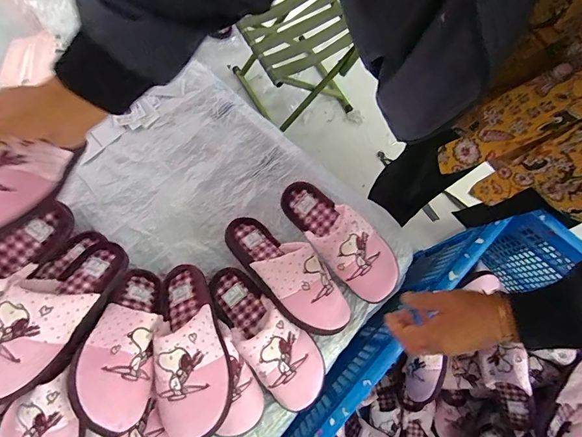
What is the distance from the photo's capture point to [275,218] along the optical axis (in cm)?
66.4

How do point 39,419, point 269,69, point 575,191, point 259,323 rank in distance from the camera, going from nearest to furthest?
point 575,191 → point 39,419 → point 259,323 → point 269,69

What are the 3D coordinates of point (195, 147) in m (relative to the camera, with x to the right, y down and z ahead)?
(-0.180, -0.132, 0.693)

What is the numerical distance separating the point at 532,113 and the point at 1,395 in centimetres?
60.9

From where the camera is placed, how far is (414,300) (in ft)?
1.51

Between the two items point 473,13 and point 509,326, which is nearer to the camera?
point 473,13

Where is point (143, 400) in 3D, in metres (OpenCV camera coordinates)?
(-0.192, 0.238, 0.482)

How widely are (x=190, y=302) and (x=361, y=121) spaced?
3.132 feet

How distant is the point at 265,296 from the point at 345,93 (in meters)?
0.88

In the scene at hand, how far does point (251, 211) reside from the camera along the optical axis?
0.67m

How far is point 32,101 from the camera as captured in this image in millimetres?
365

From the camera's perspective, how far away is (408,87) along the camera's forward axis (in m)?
0.30

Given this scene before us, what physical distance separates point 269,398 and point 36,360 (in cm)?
32.9

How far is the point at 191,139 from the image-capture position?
0.70m

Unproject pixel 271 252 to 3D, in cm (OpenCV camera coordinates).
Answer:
(-3.2, 5.7, 61.4)

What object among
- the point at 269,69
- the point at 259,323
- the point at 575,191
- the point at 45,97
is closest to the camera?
the point at 575,191

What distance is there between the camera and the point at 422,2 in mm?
218

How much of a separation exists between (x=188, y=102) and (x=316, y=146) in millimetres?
642

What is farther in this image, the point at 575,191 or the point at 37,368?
the point at 37,368

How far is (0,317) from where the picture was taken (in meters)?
0.46

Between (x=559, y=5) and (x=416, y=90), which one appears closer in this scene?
(x=559, y=5)

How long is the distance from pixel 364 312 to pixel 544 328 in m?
0.28

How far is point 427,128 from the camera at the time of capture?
327 millimetres
